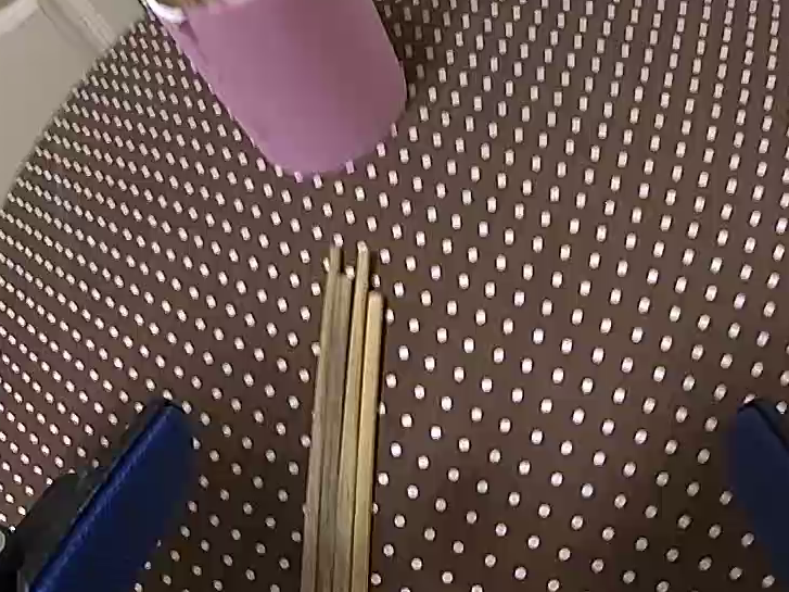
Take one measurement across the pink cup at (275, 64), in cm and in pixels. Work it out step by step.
Real size ≈ 7.3 cm
Opposite edges: (213, 91), (380, 20)
Apparent size = √((380 − 213)² + (91 − 20)²) = 181 px
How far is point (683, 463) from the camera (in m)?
0.215
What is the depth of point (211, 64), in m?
0.239
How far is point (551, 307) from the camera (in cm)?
25.4
